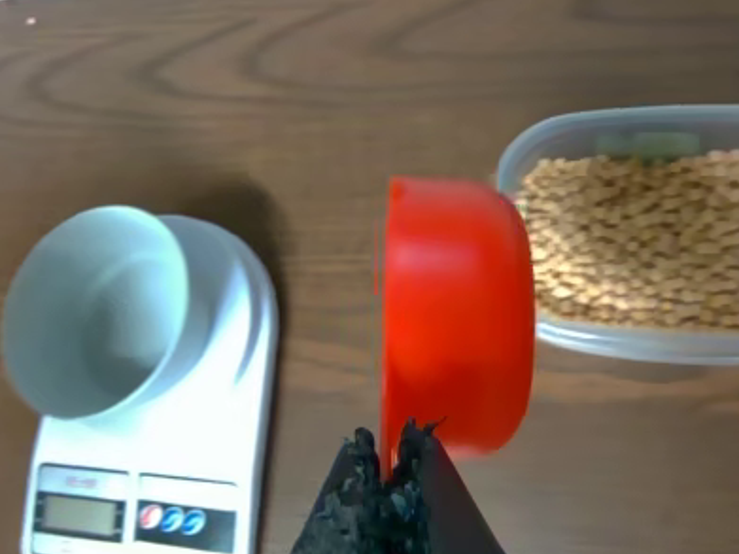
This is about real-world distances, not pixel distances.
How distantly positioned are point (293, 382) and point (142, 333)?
96 mm

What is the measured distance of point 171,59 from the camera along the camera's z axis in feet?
1.596

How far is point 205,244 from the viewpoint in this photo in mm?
375

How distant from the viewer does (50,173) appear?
1.595ft

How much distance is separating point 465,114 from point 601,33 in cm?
10.2

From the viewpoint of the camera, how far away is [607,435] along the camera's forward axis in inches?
12.73

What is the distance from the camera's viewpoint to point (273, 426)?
0.375 metres

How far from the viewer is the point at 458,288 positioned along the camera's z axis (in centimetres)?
10.7

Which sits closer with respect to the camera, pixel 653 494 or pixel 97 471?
pixel 653 494

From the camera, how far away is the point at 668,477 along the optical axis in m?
0.310

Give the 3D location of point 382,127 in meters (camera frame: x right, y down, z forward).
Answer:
(0.009, -0.101, 0.416)

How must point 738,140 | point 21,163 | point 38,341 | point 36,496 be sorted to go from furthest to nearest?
point 21,163 → point 36,496 → point 38,341 → point 738,140

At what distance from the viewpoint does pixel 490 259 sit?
0.109 metres

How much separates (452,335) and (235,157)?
36.7cm

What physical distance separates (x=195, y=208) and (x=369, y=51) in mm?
167

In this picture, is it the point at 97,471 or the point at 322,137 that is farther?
the point at 322,137

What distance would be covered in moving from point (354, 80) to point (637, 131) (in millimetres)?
207

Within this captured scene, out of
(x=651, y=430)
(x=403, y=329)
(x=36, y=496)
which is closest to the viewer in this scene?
(x=403, y=329)

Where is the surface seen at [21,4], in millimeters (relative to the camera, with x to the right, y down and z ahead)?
(-320, -251, 558)

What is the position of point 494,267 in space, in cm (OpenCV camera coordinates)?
(2.2, -0.2, 10.9)

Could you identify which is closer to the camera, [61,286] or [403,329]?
[403,329]

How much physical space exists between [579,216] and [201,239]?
0.723 feet

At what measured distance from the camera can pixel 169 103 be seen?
0.474m
